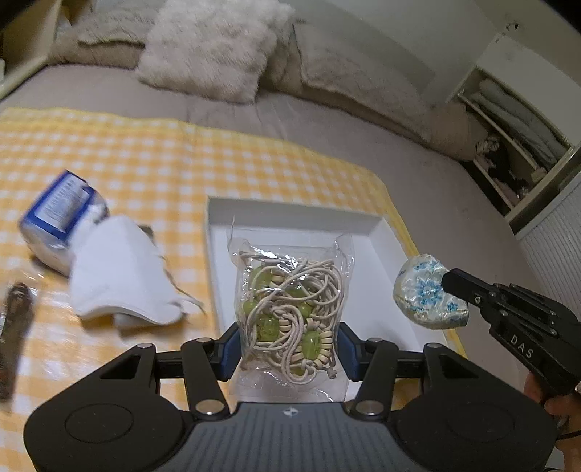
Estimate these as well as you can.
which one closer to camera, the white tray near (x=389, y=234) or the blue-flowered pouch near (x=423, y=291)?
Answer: blue-flowered pouch
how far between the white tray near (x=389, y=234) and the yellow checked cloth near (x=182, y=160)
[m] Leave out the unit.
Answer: 0.391
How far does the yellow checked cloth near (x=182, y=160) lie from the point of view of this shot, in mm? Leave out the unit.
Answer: 421
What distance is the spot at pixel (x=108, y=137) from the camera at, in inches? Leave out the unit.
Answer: 14.7
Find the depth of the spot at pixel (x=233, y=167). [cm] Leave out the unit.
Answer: 46.4
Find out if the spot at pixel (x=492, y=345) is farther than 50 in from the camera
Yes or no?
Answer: no
